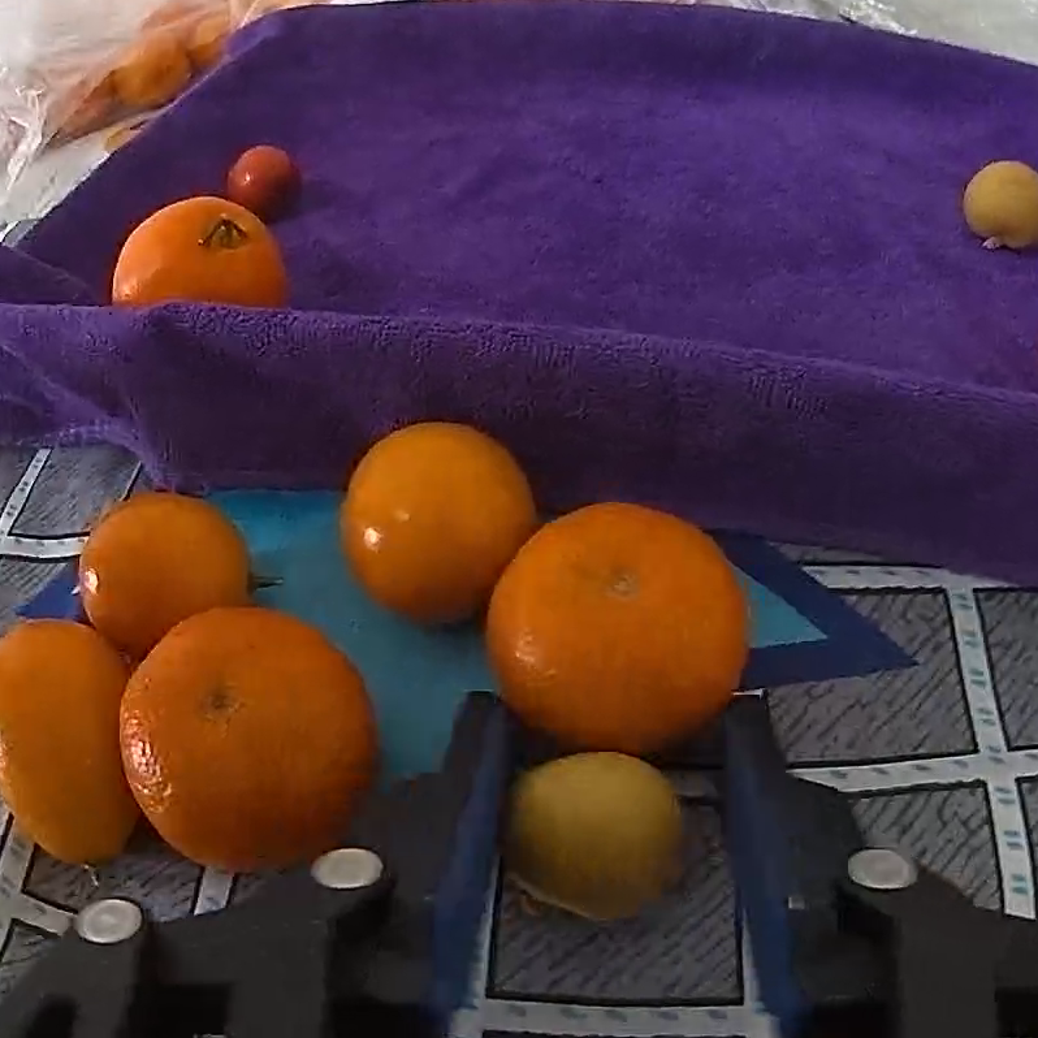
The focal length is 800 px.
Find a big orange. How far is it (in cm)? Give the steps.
Position in the image: (615, 635)
Opposite edges: (487, 620), (748, 636)
Size in the image = sqrt((748 - 487)^2 + (636 - 620)^2) = 261 px
Real size ≈ 3.8 cm
Distance = focal length * real size / size in the image = 800 * 3.8 / 261 = 11.6 cm
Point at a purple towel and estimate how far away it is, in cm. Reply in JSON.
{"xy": [660, 247], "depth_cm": 20.3}
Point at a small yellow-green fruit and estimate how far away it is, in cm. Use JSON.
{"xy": [595, 834], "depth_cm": 9.5}
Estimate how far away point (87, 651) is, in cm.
10.9
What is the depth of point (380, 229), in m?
0.211
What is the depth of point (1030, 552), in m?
0.137
